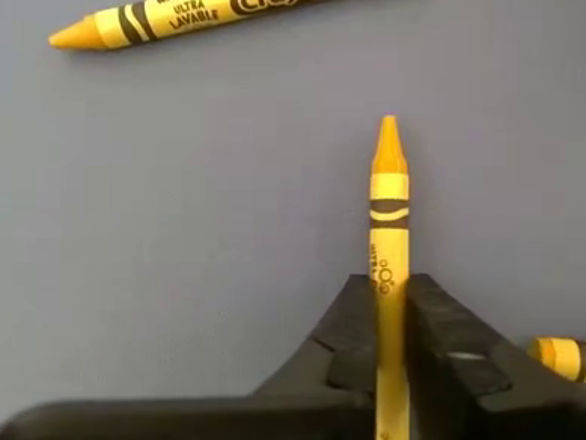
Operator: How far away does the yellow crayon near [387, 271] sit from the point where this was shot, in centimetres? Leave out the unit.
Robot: 9.7
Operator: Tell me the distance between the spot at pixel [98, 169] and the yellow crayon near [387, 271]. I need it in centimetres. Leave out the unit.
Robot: 6.6
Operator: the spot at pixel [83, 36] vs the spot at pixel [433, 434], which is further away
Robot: spot at pixel [83, 36]
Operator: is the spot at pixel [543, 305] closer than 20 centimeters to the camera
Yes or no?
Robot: yes
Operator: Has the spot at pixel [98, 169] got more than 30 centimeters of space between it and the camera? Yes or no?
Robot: no
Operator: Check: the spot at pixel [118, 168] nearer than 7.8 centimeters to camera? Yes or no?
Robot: no
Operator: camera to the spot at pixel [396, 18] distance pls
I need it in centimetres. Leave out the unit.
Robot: 10.5
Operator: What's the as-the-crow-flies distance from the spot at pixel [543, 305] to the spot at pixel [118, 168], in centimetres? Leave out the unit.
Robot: 9.5
